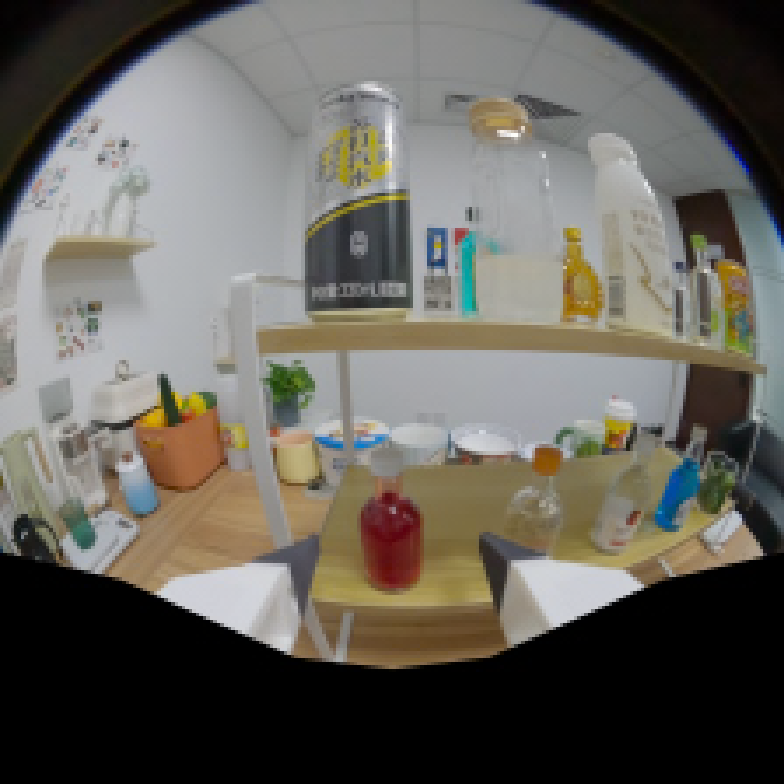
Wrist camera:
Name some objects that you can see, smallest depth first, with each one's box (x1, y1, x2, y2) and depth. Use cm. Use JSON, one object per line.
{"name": "black silver beverage can", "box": [304, 80, 413, 322], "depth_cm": 12.2}
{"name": "clear glass bottle", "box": [469, 98, 564, 322], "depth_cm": 12.5}
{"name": "clear glass bottle", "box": [504, 444, 564, 556], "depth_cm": 15.7}
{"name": "red liquid bottle", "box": [360, 448, 420, 592], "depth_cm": 15.8}
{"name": "clear glass bottle", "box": [592, 430, 658, 553], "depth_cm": 15.9}
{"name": "amber glass bottle", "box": [564, 228, 606, 326], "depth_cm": 22.4}
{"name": "orange basket", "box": [133, 410, 224, 490], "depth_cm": 50.0}
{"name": "yellow cup", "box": [276, 430, 318, 483], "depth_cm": 56.4}
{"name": "white bottle", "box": [217, 374, 252, 472], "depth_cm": 60.0}
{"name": "green potted plant", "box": [262, 360, 315, 427], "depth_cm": 129.6}

